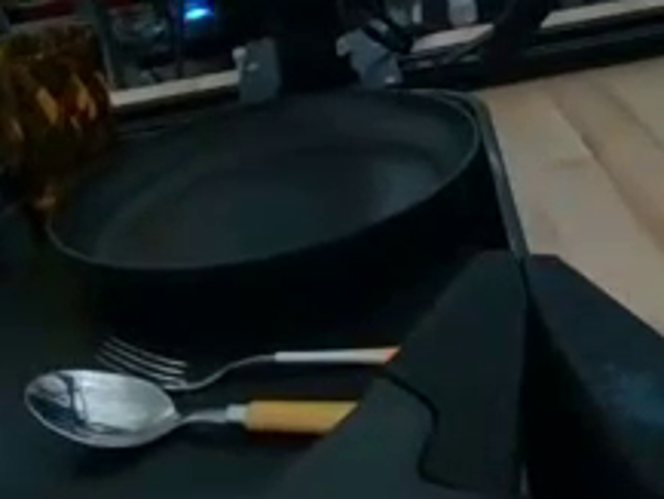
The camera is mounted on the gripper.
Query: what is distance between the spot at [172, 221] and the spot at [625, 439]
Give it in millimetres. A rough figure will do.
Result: 578 mm.
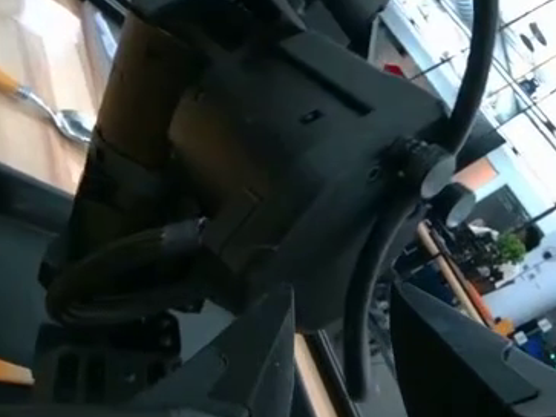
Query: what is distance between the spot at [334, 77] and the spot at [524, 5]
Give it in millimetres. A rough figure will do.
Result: 4537 mm.
